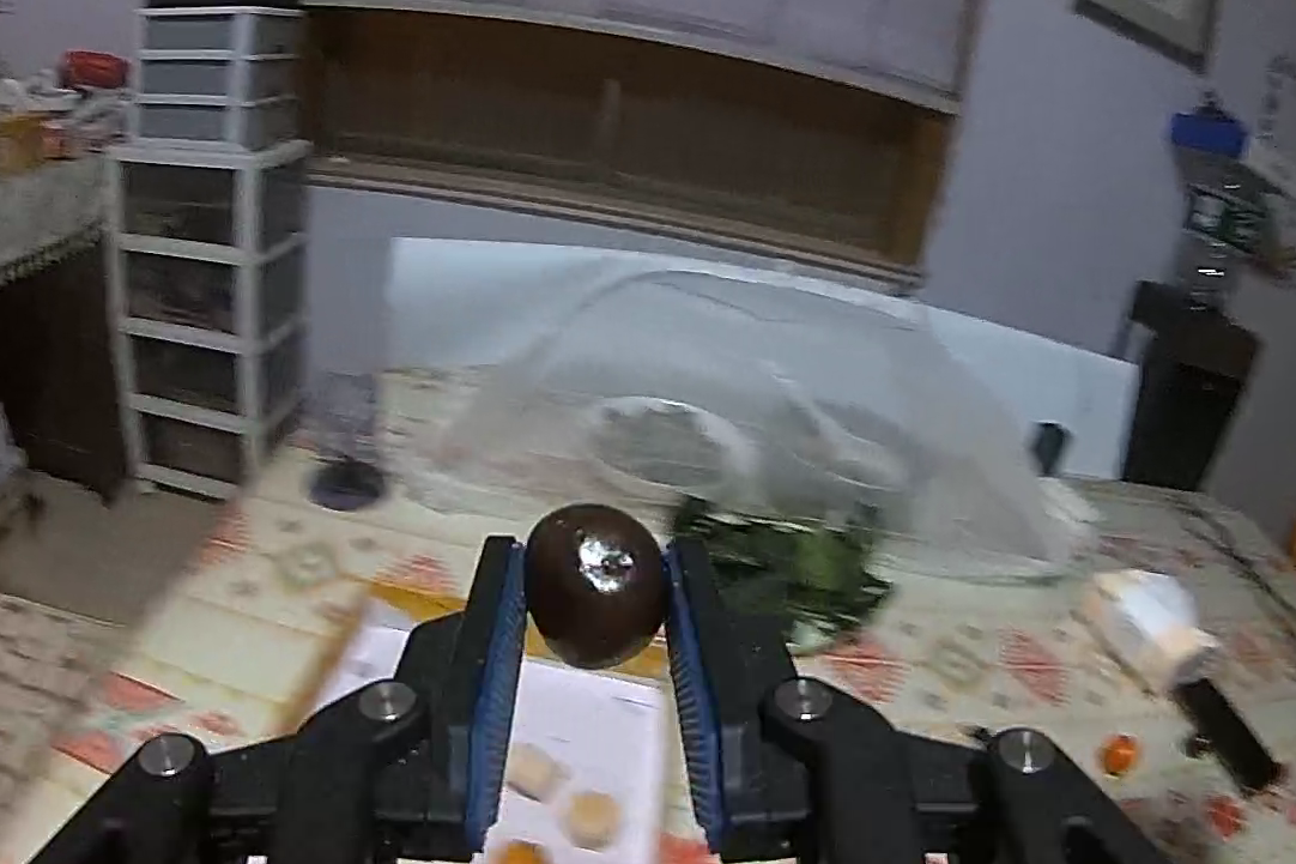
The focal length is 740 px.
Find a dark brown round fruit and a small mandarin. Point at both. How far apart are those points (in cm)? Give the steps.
Dark brown round fruit: pixel (595, 586), depth: about 10.8 cm
Small mandarin: pixel (1122, 754), depth: about 41.3 cm
Difference in the image plane: about 50.0 cm
Depth difference = 41.3 - 10.8 = 30.5 cm
Straight-line distance = sqrt(difference in the image plane^2 + depth difference^2) = sqrt(50.0^2 + 30.5^2) = 58.6 cm
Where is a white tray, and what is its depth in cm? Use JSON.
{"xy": [605, 766], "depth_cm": 42.2}
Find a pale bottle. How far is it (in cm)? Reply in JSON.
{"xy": [1150, 616], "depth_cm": 53.1}
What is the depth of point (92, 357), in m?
1.447
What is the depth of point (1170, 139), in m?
1.405
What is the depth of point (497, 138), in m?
1.665
